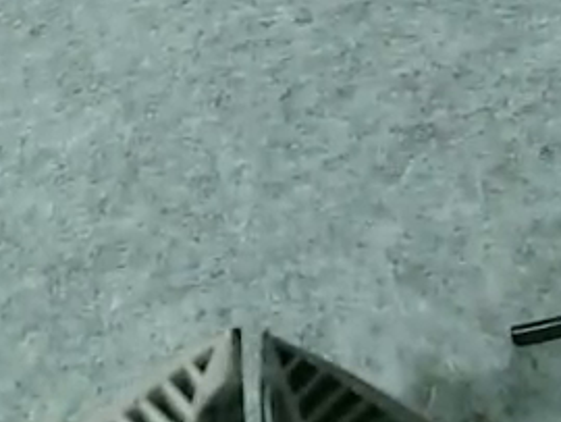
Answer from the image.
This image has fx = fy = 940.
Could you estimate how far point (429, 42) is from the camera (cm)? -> 28.8cm
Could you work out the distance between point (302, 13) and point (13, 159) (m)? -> 0.107m
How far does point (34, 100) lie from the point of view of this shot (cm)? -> 33.1cm
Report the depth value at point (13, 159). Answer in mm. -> 314mm
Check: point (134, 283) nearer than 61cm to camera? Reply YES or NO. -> YES
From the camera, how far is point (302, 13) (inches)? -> 12.5in
